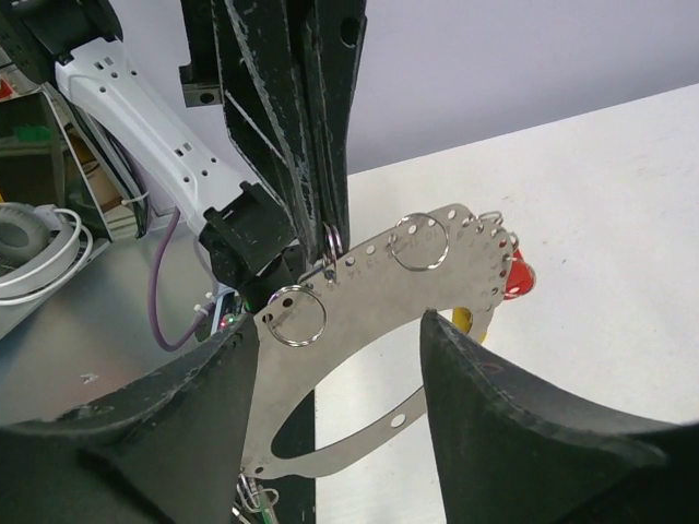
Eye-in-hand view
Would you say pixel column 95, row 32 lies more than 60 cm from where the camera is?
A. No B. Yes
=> A
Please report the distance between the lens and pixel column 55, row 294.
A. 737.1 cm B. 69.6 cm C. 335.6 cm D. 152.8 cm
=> B
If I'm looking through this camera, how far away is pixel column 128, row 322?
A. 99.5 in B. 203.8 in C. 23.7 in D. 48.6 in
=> C
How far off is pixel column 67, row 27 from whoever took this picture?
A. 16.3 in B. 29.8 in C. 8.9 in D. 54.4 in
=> A
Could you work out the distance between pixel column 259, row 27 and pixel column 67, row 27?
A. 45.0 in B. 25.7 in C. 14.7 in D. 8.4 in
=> C
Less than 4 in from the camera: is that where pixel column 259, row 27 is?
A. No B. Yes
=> A
